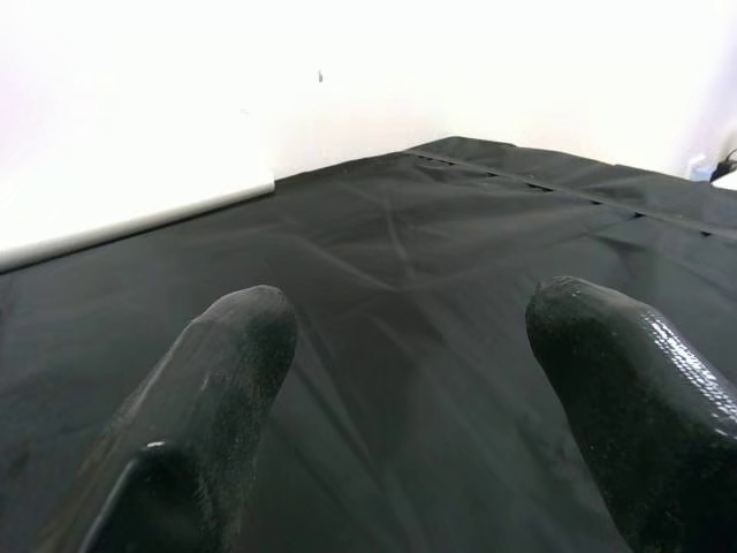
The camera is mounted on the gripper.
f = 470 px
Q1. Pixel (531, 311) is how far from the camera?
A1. 3.9 in

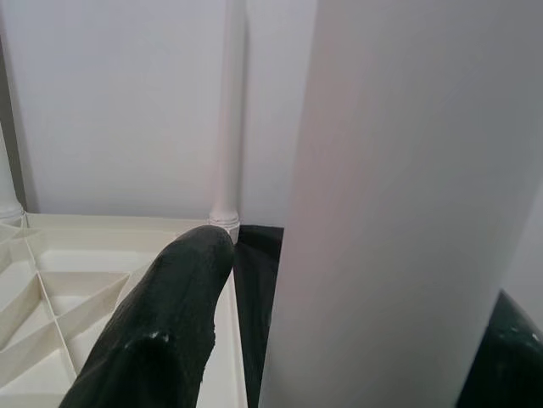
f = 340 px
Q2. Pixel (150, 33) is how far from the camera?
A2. 19.5 in

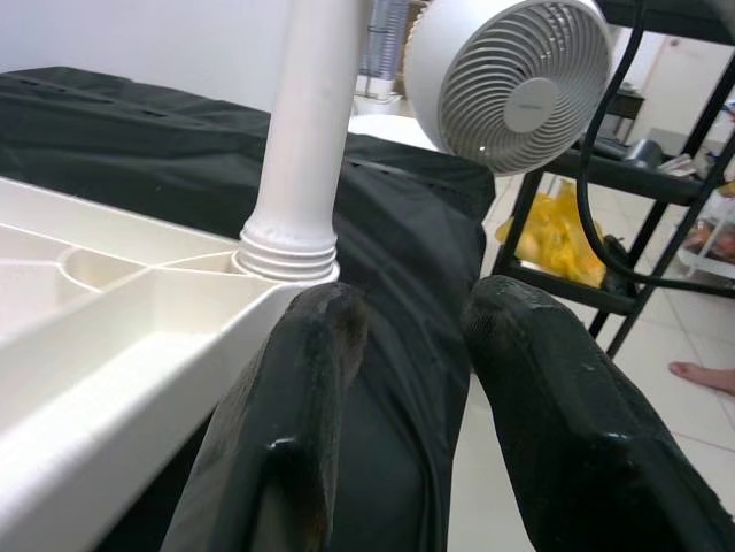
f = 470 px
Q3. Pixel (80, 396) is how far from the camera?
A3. 7.2 in

